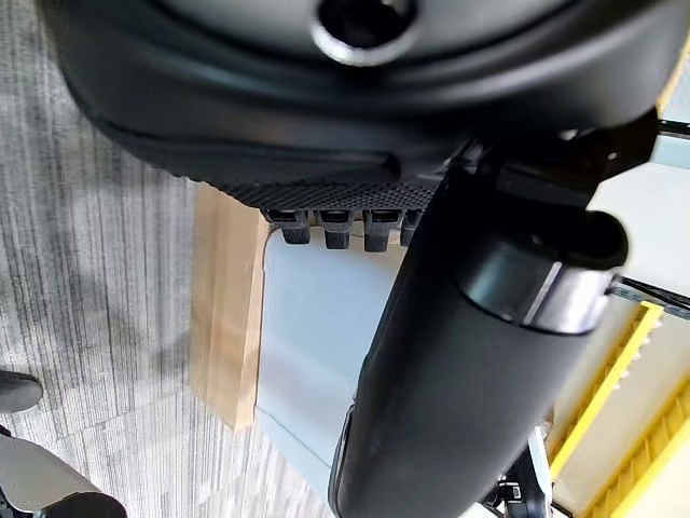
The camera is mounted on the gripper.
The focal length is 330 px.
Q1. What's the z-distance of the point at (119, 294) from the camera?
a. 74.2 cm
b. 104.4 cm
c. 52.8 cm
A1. c.

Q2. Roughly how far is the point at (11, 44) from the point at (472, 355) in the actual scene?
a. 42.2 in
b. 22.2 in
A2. b.

